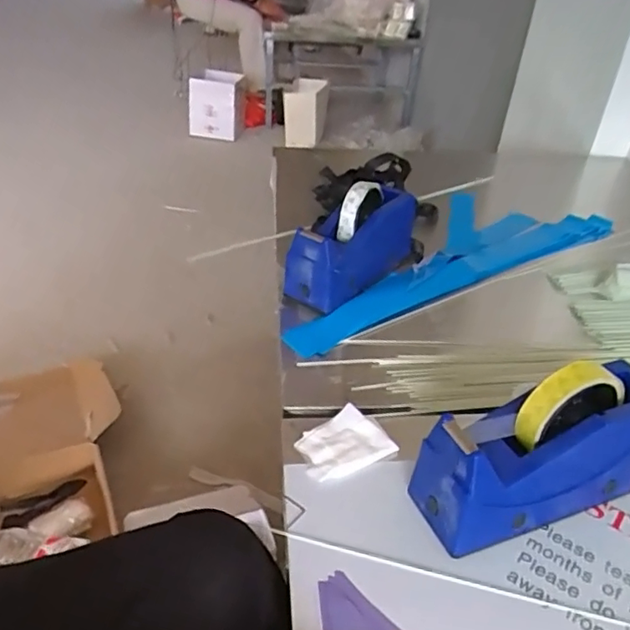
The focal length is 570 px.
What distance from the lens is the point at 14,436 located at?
1050mm

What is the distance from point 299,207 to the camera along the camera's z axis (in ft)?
4.485

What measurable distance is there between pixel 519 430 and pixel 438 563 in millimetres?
117

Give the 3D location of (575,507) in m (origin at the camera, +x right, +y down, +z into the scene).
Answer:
(0.208, 0.154, 0.453)

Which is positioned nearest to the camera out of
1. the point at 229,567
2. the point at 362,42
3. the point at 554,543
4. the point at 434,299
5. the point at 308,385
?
the point at 229,567

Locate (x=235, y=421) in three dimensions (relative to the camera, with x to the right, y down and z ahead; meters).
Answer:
(-0.184, 0.245, 1.303)

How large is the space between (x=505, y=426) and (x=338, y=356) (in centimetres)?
24.1

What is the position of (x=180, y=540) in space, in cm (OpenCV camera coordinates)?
(-9.4, 15.8, 39.8)

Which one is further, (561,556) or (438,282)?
(438,282)

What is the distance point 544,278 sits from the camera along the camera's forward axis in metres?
0.773

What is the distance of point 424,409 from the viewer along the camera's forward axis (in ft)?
1.828

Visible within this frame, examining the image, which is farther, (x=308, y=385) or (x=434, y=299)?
(x=434, y=299)

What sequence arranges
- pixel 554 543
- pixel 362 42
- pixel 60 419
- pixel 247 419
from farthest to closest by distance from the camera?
pixel 362 42, pixel 247 419, pixel 60 419, pixel 554 543

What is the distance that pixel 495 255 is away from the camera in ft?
2.672

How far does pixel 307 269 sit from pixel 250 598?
1.234 feet

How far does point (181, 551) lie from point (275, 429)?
2.873 ft

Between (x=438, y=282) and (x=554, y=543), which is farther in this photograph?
(x=438, y=282)

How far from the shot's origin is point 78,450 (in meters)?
0.982

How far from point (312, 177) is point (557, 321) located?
0.697 meters

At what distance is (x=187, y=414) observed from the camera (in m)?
1.357

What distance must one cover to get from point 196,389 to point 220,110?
161.4 cm

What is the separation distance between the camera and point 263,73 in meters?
2.707

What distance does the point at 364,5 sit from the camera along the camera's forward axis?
7.844ft
